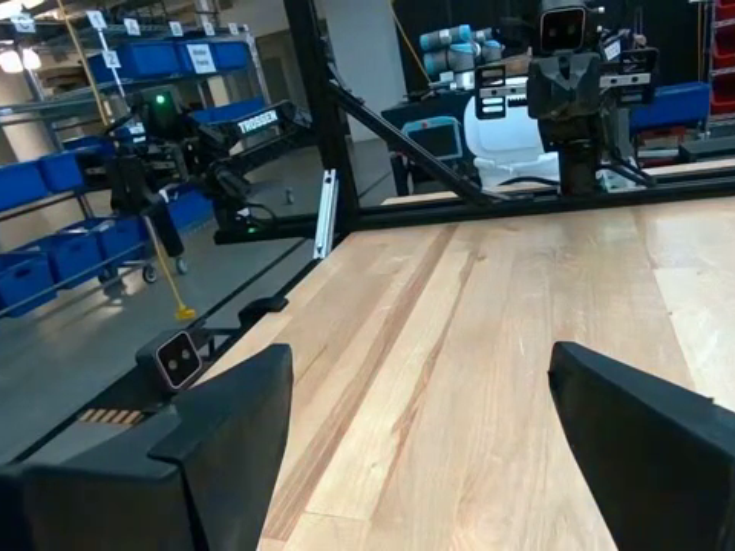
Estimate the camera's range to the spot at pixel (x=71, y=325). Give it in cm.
about 291.6 centimeters
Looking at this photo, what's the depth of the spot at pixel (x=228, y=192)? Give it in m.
about 0.856 meters
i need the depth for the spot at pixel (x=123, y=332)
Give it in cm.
about 263.6 centimeters
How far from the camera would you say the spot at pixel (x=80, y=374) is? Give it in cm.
about 228.8 centimeters
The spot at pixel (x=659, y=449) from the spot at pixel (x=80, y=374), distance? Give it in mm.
about 2636 millimeters
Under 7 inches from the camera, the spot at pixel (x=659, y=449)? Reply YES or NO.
YES
